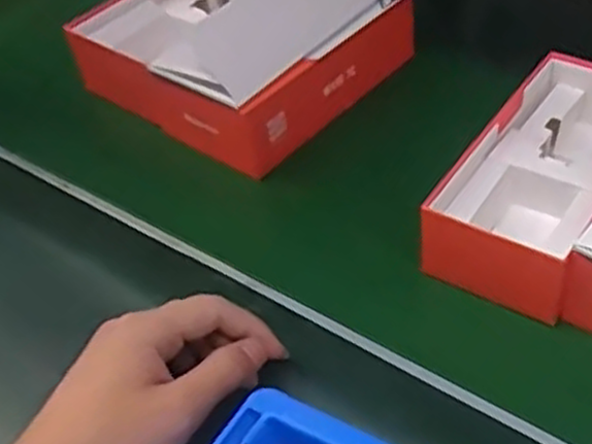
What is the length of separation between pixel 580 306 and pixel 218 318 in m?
0.193

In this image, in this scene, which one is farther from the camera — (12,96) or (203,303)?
(12,96)

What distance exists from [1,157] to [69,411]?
0.279 meters

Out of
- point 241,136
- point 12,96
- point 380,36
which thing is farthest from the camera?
point 12,96

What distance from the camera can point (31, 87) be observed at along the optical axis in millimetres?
668

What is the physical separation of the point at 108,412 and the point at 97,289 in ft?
0.520

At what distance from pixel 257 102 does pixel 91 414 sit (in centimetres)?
24.1

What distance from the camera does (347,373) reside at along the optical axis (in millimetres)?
432

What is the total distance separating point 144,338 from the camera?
1.281ft

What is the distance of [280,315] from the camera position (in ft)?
1.519

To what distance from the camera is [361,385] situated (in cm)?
42.6

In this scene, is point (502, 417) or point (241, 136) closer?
point (502, 417)

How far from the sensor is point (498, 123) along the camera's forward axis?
499mm

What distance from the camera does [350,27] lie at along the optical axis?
0.581m

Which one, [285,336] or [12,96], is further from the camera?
[12,96]

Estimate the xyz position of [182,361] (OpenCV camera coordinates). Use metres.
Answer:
(-0.056, 0.070, 0.409)

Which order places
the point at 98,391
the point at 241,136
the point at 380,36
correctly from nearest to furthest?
1. the point at 98,391
2. the point at 241,136
3. the point at 380,36

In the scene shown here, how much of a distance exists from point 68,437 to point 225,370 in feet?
0.250

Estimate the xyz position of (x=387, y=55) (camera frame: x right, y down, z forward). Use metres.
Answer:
(0.070, -0.125, 0.615)

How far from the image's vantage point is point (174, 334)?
399 mm

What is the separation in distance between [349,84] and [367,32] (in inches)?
1.56

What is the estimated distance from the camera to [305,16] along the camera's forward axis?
574 millimetres

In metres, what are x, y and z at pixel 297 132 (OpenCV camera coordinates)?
(0.003, -0.061, 0.570)
